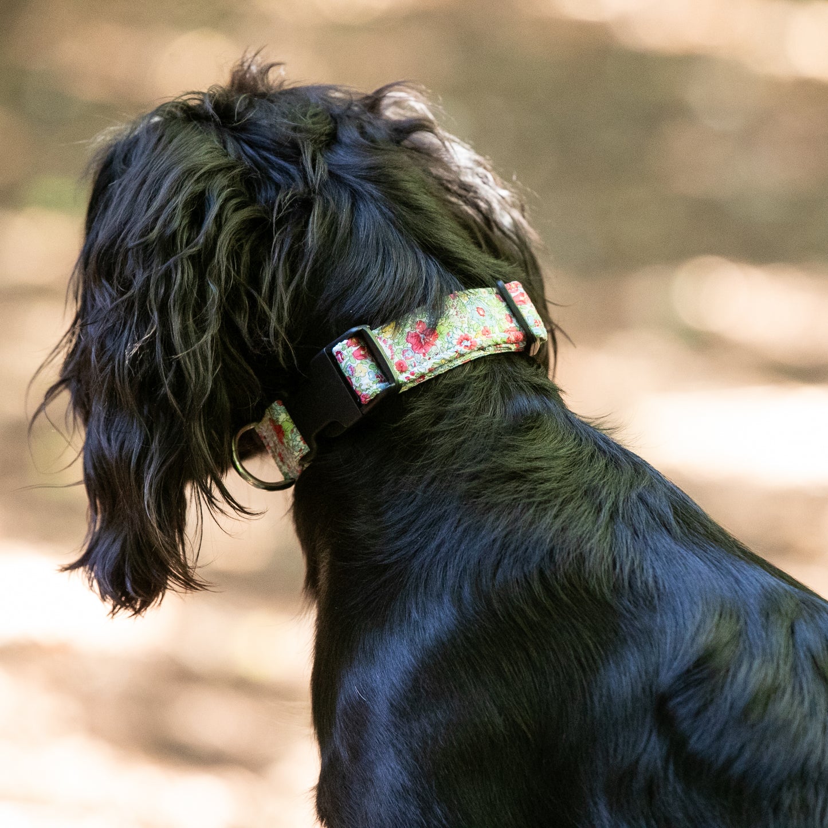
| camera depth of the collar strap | 480 mm |
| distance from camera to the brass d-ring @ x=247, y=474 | 520 mm |
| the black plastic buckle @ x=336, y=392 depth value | 486 mm |
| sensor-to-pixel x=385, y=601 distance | 488 mm |
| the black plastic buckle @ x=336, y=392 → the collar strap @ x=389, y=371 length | 21 mm |
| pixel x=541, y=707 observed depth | 464 mm |
